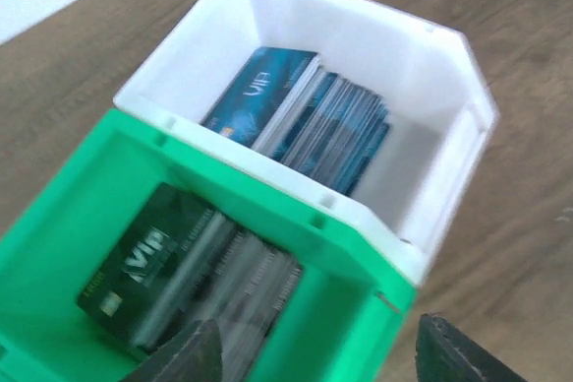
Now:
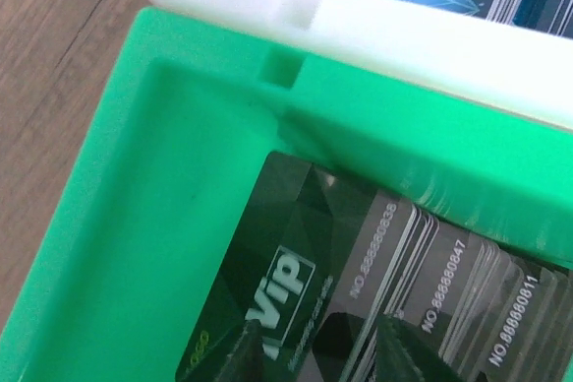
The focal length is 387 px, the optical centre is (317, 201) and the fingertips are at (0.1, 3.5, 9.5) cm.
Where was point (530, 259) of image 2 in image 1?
[273, 246]
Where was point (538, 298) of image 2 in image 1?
[274, 264]
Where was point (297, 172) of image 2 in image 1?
[170, 193]
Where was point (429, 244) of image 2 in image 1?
[226, 231]
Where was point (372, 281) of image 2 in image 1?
[194, 243]
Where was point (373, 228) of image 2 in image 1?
[201, 221]
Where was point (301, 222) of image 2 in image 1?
[166, 216]
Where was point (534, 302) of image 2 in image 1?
[271, 265]
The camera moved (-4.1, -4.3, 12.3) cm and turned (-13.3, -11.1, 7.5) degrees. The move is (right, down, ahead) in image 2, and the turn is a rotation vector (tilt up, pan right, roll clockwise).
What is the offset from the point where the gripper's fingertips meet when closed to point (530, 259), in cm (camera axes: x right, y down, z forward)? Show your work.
In image 1: (273, 246)
Lens distortion: small
Corrected for the turn = (273, 246) rotated by (13.3, 11.1, -7.5) degrees = (349, 156)
Parallax in x = 349 − 530 = -181 px
Pixels from centre = 349 − 317 = 32 px
Depth = (focal length × move right − pixels from centre × move ahead) ÷ parallax = (387 × (-4.1) − 32 × 12.3) ÷ (-181) = (-1586.7 − 393.6) ÷ (-181) = -1980.3 ÷ (-181) = 10.9 cm
Right of the camera = (x − centre x) × depth ÷ focal length = (530 − 317) × 10.9 ÷ 387 = 6.0 cm
Down from the camera = (y − centre y) × depth ÷ focal length = (259 − 201) × 10.9 ÷ 387 = 1.6 cm
Offset = (right, down, depth) − fingertips = (6.0, 1.6, 10.9) − (0.1, 3.5, 9.5) = (5.9, -1.9, 1.4) cm
Between the fingers? no
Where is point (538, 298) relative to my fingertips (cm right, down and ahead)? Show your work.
In image 1: (274, 264)
Lens distortion: small
Corrected for the turn = (274, 264) rotated by (13.3, 11.1, -7.5) degrees = (352, 174)
Parallax in x = 352 − 538 = -186 px
Pixels from centre = 352 − 317 = 35 px
Depth = (focal length × move right − pixels from centre × move ahead) ÷ parallax = (387 × (-4.1) − 35 × 12.3) ÷ (-186) = (-1586.7 − 430.5) ÷ (-186) = -2017.2 ÷ (-186) = 10.8 cm
Right of the camera = (x − centre x) × depth ÷ focal length = (538 − 317) × 10.8 ÷ 387 = 6.2 cm
Down from the camera = (y − centre y) × depth ÷ focal length = (298 − 201) × 10.8 ÷ 387 = 2.7 cm
Offset = (right, down, depth) − fingertips = (6.2, 2.7, 10.8) − (0.1, 3.5, 9.5) = (6.1, -0.8, 1.3) cm
Between the fingers? no
